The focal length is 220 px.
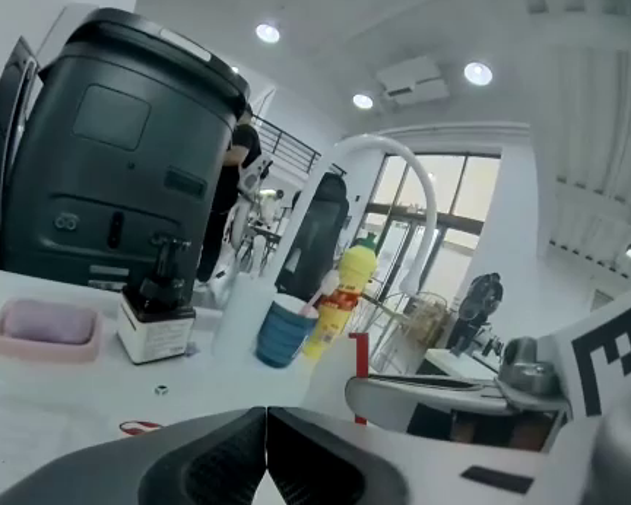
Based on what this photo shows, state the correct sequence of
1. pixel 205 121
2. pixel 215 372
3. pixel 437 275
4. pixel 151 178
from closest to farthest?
pixel 215 372, pixel 151 178, pixel 205 121, pixel 437 275

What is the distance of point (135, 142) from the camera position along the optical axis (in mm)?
387

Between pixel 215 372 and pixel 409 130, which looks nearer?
pixel 215 372

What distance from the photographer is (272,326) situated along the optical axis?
27.0 cm

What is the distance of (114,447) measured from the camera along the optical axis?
0.032m

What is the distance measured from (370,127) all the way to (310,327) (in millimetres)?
7065

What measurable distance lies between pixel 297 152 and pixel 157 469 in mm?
6558

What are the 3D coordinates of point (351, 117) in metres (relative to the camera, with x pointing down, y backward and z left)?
(-3.970, -6.372, -1.156)

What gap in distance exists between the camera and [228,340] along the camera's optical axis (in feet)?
0.809

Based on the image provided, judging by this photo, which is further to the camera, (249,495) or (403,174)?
(403,174)

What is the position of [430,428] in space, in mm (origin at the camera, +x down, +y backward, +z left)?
(89, -94, -68)

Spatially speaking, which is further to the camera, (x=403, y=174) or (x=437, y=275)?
(x=403, y=174)

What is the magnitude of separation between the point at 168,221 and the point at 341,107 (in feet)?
22.865

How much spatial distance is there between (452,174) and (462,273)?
7.958 ft

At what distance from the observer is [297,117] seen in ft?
18.426

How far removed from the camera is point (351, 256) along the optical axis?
364mm

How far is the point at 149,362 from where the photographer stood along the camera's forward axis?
17.3cm

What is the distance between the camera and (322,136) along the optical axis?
6.216m

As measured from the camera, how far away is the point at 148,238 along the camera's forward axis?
0.459 metres

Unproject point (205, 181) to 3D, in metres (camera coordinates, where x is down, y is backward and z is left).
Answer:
(-0.206, -0.559, 0.291)

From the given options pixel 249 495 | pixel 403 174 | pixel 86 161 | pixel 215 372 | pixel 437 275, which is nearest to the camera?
pixel 249 495

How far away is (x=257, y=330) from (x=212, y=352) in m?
0.068

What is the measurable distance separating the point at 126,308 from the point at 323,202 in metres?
1.245
